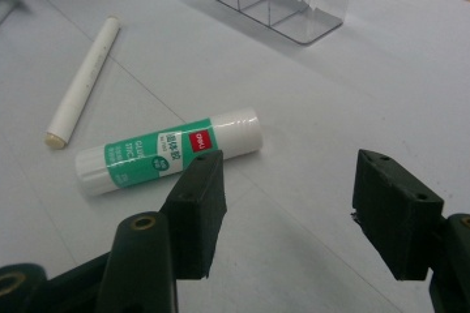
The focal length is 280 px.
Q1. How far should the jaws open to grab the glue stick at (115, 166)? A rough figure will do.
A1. 2 cm

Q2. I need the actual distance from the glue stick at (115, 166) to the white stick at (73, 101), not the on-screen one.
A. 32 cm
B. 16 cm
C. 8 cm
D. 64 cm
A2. C. 8 cm

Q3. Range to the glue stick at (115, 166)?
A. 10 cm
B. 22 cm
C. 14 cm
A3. C. 14 cm

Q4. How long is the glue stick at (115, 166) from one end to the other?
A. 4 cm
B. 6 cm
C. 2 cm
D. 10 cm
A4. D. 10 cm

